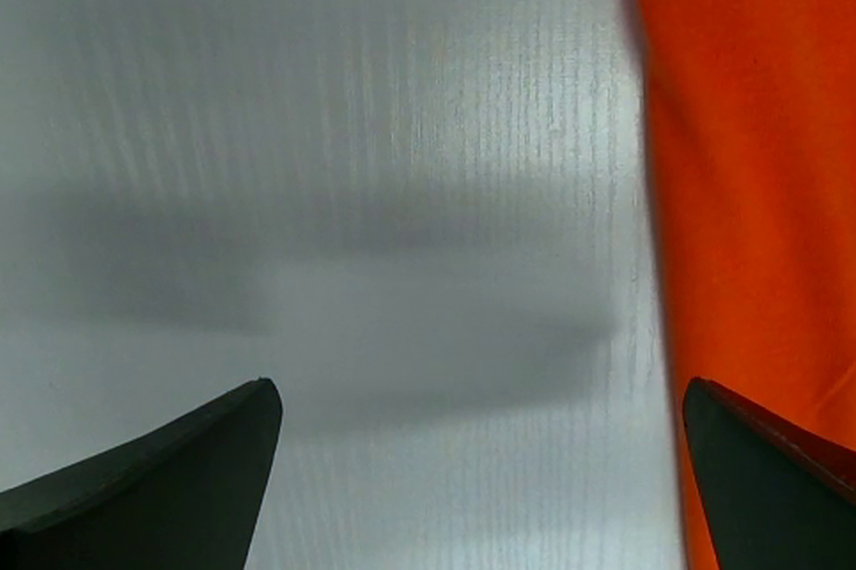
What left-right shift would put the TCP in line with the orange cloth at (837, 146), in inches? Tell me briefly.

Should be 3.3 in to the right.

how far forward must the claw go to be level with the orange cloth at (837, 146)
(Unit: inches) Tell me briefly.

2.1 in in the pointing direction.

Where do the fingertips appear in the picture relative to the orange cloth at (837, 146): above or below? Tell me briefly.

The fingertips appear below the orange cloth at (837, 146) in the picture.

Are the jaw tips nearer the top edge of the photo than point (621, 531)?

Yes.

